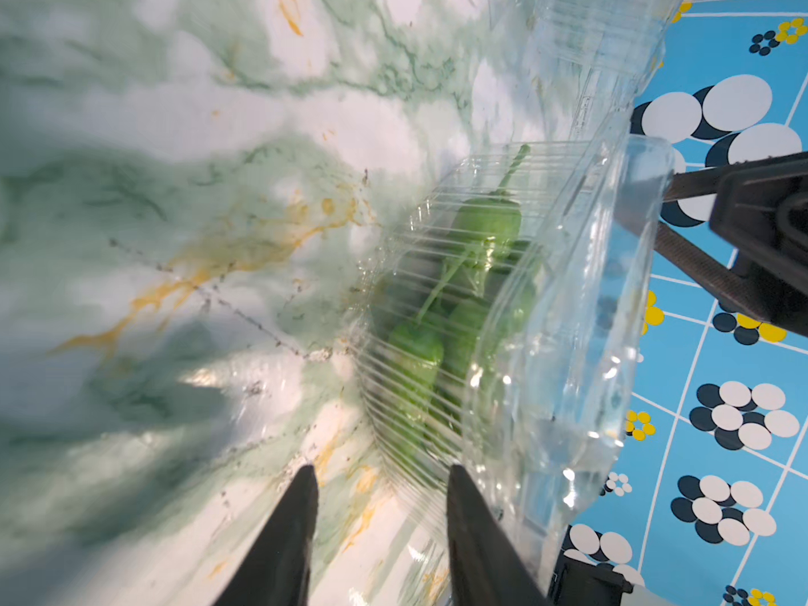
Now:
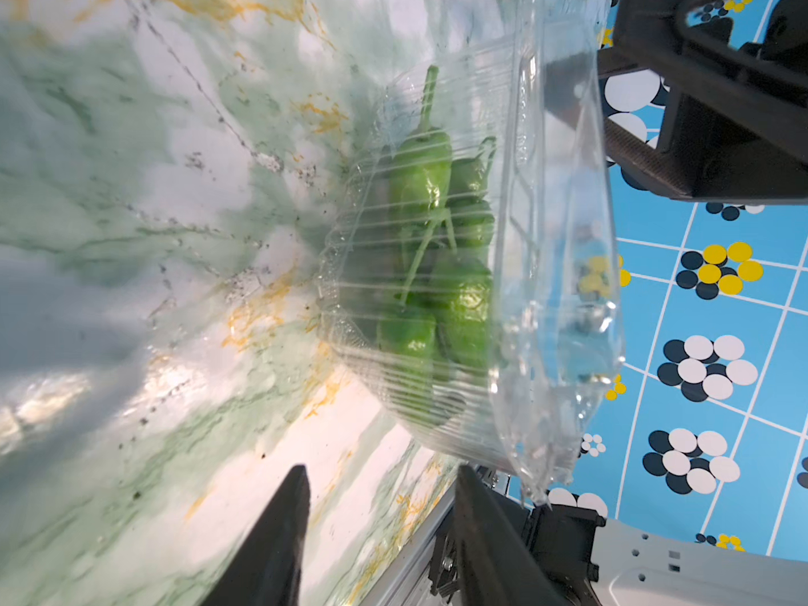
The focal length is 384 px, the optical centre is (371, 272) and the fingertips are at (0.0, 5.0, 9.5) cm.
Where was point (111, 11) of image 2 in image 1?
[187, 307]
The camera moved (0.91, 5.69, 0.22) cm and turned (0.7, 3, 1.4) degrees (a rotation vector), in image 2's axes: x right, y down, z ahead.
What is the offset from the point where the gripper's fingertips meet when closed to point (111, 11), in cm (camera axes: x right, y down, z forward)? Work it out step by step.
Match in image 1: (187, 307)
Lens distortion: small
Without the rotation = (187, 307) rotated by (-0.7, -3, -1.4) degrees = (162, 318)
Parallax in y = 318 - 11 = 307 px
Pixels from centre = 318 - 272 = 46 px
Depth = (focal length × move down - pixels from centre × move ahead) / parallax = (384 × 5.69 - 46 × 0.22) / 307 = (2184.96 - 10.12) / 307 = 2174.84 / 307 = 7.1 cm
Right of the camera ≈ -4.8 cm
Down from the camera ≈ -4.5 cm
Offset = (right, down, depth) - fingertips = (-4.8, -4.5, 7.1) - (0.0, 5.0, 9.5) = (-4.8, -9.5, -2.4) cm
Would the fingertips close on that exact spot? no
